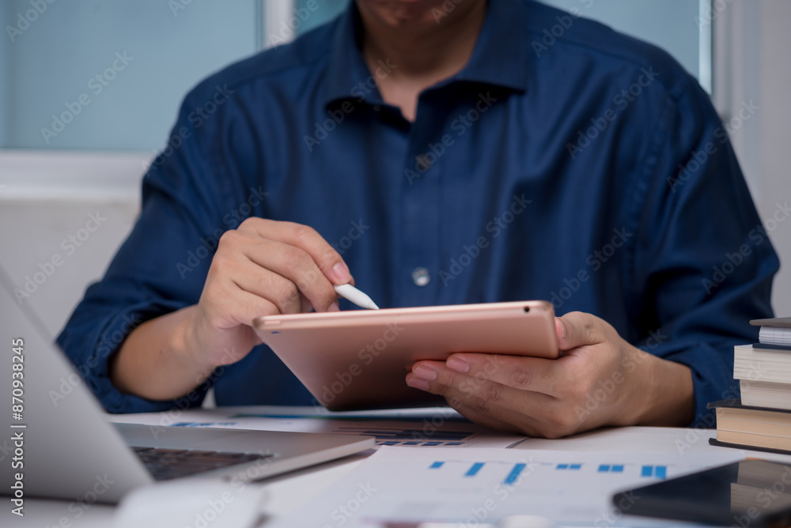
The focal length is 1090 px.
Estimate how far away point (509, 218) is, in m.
1.344
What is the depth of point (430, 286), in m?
1.343
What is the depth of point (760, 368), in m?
0.914
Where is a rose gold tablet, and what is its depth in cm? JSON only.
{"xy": [398, 344], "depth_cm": 89.8}
